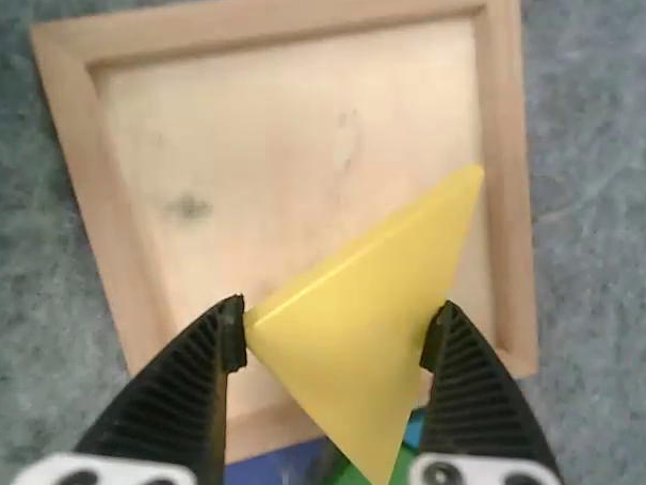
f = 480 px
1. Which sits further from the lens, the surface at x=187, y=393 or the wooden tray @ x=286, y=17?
the wooden tray @ x=286, y=17
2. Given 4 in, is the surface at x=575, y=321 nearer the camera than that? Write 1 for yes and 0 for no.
0
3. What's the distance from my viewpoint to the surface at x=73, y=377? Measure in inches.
6 in
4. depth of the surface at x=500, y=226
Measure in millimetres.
166 mm
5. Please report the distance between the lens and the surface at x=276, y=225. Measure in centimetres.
15 cm
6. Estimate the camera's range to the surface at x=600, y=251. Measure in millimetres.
182 mm
